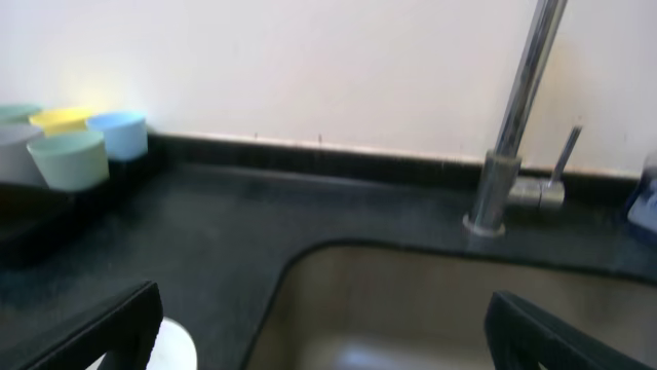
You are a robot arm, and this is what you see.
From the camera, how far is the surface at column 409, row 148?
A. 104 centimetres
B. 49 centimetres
B
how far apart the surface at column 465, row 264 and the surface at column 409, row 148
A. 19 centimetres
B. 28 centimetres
A
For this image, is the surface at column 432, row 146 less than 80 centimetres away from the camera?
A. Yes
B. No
A
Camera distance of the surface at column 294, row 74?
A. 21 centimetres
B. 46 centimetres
B
